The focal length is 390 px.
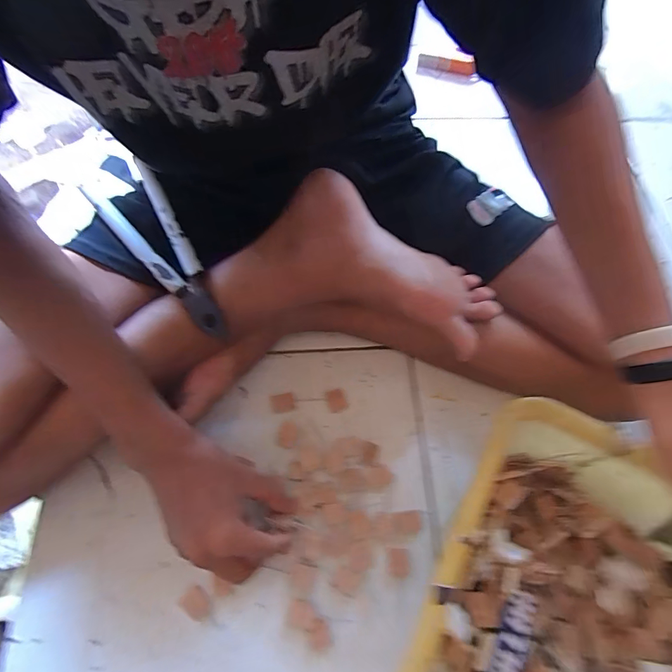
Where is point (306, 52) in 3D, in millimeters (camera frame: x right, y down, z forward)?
(-19, -189, 263)

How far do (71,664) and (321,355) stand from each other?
35.8 cm

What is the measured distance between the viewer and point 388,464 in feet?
1.37

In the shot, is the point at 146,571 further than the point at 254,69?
Yes

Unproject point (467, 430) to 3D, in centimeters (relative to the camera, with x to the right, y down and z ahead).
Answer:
(14.5, 10.5, 43.6)

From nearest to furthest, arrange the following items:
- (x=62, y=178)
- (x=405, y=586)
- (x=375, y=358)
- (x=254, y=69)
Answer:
(x=254, y=69) < (x=405, y=586) < (x=375, y=358) < (x=62, y=178)

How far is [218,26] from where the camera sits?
237 mm

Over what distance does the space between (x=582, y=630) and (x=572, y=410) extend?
0.625 ft

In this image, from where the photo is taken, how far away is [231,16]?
23.6 centimetres

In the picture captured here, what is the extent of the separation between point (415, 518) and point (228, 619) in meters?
0.20

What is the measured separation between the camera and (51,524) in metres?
0.39

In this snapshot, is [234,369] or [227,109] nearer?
[227,109]

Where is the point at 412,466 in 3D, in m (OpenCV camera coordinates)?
(0.082, 0.140, 0.421)

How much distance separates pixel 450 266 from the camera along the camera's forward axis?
41.7 cm

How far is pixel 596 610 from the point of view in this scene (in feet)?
1.15

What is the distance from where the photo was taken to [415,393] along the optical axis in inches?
17.87

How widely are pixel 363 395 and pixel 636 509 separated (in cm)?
27.2

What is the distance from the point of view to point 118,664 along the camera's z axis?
0.35 m

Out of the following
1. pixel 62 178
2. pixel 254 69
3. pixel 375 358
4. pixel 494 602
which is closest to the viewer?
pixel 254 69

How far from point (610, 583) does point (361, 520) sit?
0.732ft

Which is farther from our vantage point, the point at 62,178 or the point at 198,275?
the point at 62,178

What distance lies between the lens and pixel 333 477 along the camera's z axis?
407 millimetres

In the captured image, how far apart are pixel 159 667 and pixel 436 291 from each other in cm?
42.9
